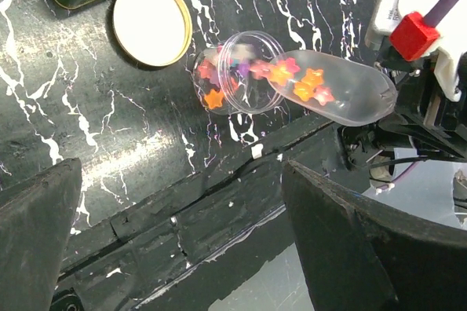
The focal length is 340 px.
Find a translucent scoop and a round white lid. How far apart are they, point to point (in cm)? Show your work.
Translucent scoop: at (336, 86), depth: about 31.9 cm
Round white lid: at (151, 12), depth: about 34.0 cm
Difference in the image plane: about 19.3 cm
Depth difference = 34.0 - 31.9 = 2.1 cm
Total distance = sqrt(difference in the image plane^2 + depth difference^2) = sqrt(19.3^2 + 2.1^2) = 19.4 cm
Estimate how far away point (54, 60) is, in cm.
29.3
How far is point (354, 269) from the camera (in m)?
0.086
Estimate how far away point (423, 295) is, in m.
0.061
